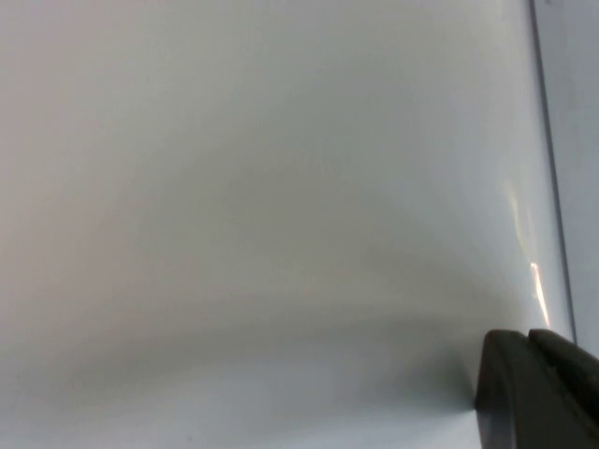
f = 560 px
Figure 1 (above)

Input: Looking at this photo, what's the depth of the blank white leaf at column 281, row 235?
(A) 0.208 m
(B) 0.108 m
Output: (B)
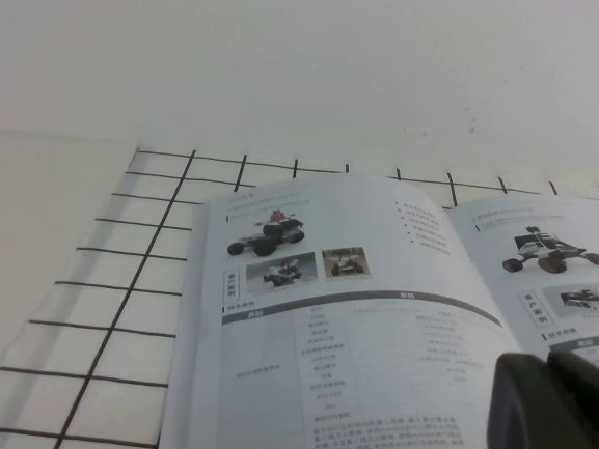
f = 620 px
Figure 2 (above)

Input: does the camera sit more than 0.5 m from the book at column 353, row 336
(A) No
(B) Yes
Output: (A)
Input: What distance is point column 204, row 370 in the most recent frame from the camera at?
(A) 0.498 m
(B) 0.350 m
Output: (B)
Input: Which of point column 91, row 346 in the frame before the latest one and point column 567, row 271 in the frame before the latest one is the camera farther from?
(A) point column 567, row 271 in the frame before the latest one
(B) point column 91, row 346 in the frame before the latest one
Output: (A)
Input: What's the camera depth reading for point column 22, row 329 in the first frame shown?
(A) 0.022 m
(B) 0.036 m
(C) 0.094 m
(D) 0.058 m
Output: (C)
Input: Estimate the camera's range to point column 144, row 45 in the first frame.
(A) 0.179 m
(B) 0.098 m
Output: (B)
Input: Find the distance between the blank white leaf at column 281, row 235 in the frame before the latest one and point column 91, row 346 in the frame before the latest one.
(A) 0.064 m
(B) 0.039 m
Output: (B)
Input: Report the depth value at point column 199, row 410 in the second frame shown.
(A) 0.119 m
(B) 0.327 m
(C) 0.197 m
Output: (B)
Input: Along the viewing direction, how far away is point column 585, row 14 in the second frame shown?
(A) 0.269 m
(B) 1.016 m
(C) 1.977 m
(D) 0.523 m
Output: (D)
